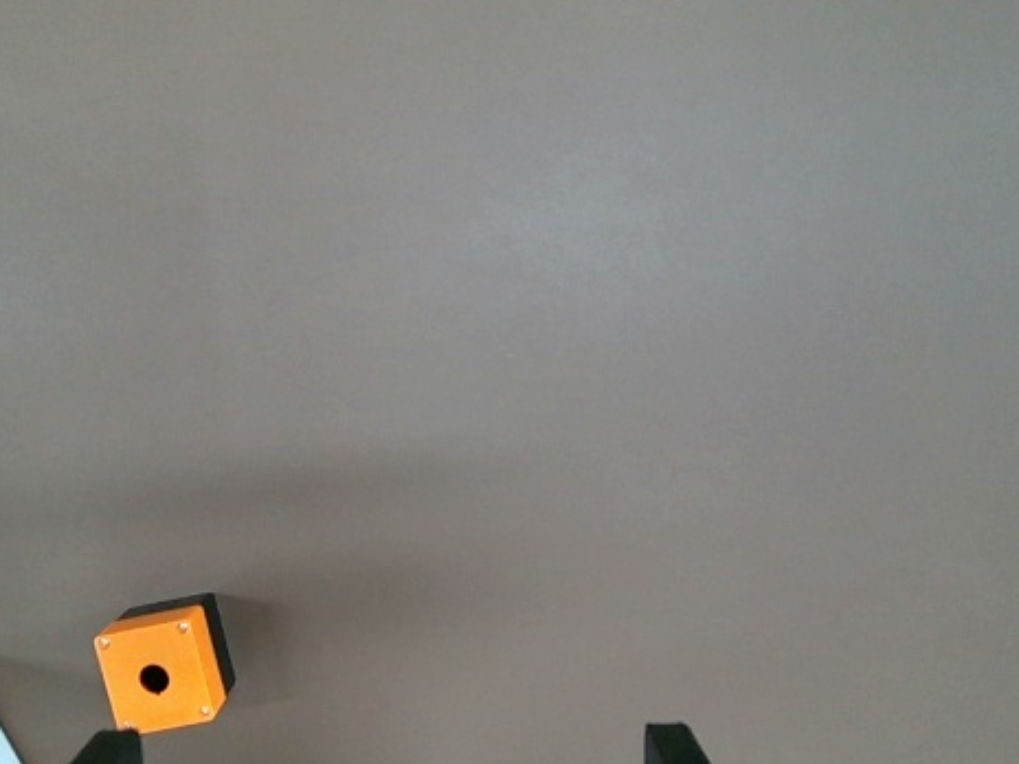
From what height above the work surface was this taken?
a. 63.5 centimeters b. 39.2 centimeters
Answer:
a
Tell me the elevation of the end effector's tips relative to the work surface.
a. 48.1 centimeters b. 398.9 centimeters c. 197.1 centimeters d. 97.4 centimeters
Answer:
a
